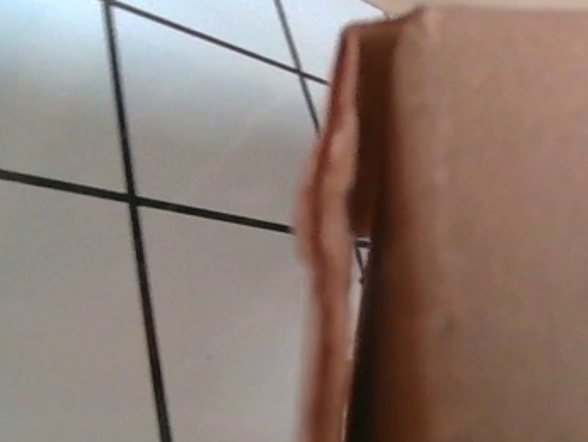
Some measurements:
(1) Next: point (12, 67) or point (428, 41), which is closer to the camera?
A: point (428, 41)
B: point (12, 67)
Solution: A: point (428, 41)
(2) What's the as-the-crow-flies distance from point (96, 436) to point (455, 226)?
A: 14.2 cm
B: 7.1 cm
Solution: A: 14.2 cm
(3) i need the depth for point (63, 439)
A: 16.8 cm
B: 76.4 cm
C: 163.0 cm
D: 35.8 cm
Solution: A: 16.8 cm
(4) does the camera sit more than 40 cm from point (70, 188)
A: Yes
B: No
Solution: B: No
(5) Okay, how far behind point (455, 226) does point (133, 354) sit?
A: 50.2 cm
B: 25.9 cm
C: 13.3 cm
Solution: C: 13.3 cm
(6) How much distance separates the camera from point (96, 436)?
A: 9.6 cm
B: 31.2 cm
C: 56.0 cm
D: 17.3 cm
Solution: D: 17.3 cm
